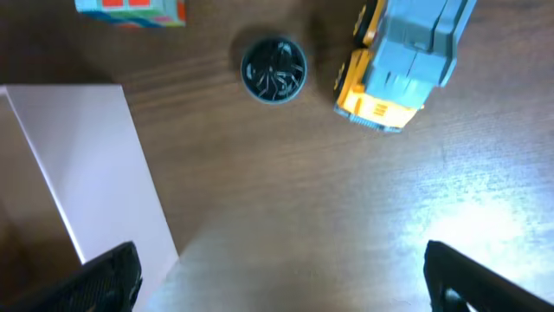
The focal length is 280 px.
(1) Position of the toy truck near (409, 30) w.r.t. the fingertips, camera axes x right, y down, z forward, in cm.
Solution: (7.9, -10.8, 6.9)
